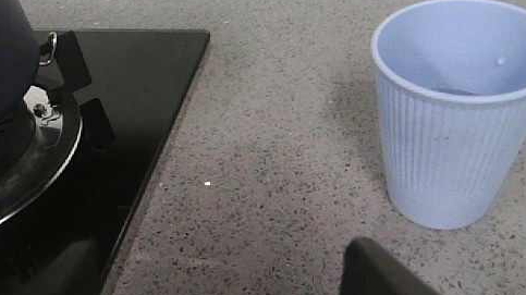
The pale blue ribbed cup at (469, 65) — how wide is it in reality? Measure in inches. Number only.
2.9

